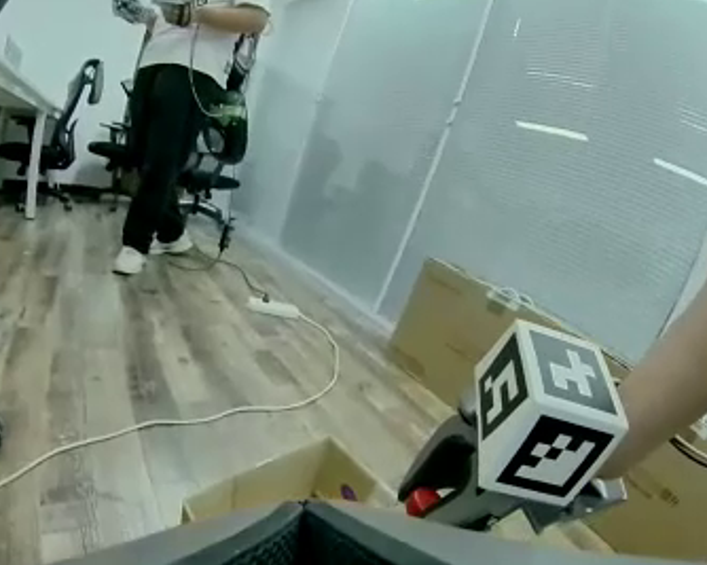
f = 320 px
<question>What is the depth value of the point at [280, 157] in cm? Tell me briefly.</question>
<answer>Roughly 259.9 cm from the viewpoint.</answer>
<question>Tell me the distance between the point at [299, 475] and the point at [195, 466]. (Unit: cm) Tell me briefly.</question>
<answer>About 21.3 cm apart.</answer>
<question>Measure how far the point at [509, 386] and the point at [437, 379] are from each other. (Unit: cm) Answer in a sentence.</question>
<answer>It comes to 109.2 cm.</answer>
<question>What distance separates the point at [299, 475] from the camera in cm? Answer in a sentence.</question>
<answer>The point at [299, 475] sits about 47.8 cm away.</answer>
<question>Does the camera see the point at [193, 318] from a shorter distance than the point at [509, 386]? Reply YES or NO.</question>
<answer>NO</answer>
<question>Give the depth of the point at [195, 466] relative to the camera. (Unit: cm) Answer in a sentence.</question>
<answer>The point at [195, 466] sits about 49.2 cm away.</answer>
